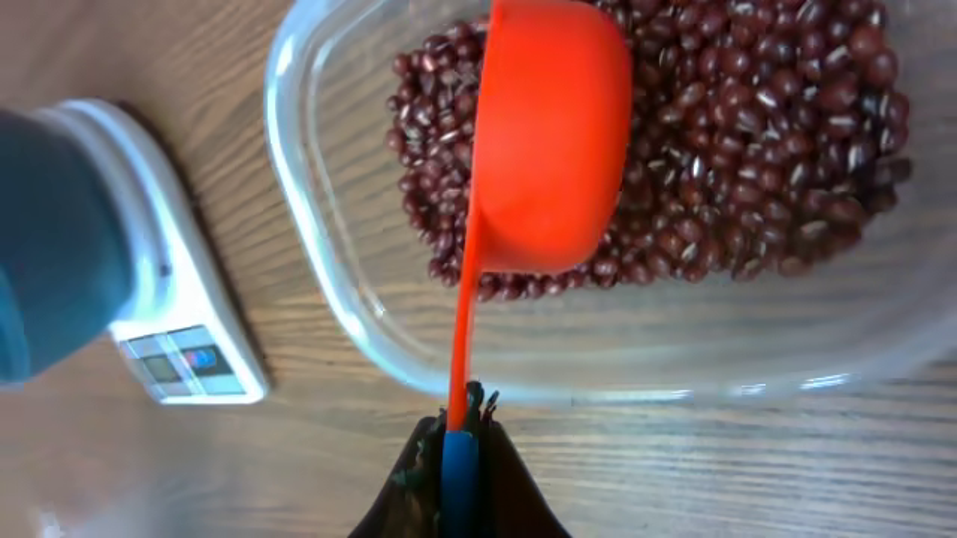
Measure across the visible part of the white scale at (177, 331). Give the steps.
Real size ~ 21.6 cm
Edge pixels: (74, 100), (211, 404)
Apparent size = sqrt((211 - 74)**2 + (404 - 100)**2) = 333 px
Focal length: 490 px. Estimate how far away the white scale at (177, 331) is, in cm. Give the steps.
Distance from the camera = focal length * real size / apparent size = 490 * 21.6 / 333 = 31.8 cm
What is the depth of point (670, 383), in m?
0.183
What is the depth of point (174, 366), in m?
0.357
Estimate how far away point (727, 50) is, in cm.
11.3
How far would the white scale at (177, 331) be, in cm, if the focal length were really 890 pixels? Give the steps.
Distance from the camera = focal length * real size / apparent size = 890 * 21.6 / 333 = 57.7 cm
